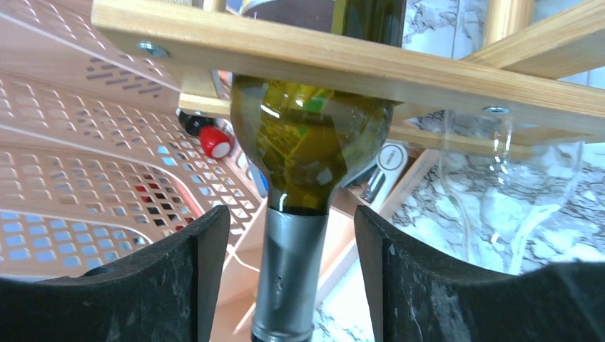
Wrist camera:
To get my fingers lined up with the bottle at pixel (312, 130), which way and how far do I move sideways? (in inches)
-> 0.3 inches to the right
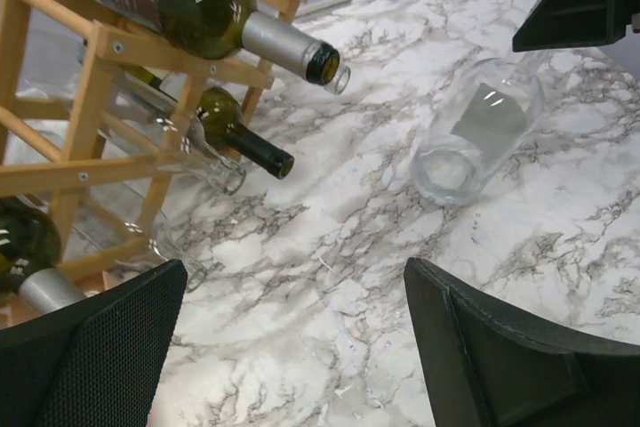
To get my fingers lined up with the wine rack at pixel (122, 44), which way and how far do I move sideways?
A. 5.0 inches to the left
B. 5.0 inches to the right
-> A
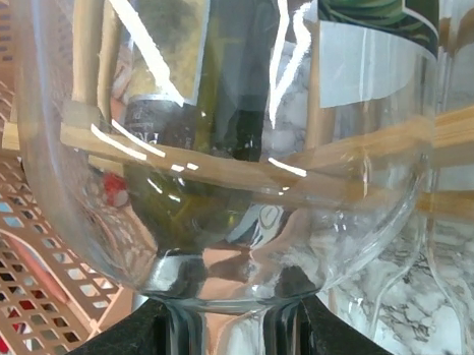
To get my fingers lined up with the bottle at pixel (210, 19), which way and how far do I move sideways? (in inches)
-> 0.1 inches to the left
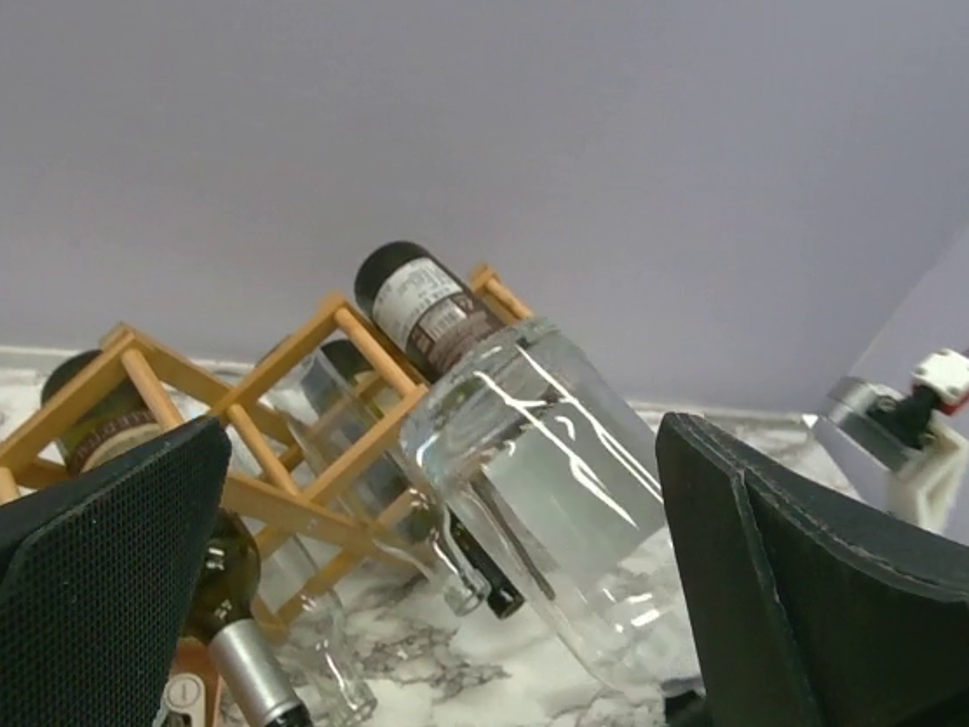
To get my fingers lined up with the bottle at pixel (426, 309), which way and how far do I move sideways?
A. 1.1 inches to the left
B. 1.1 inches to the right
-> A
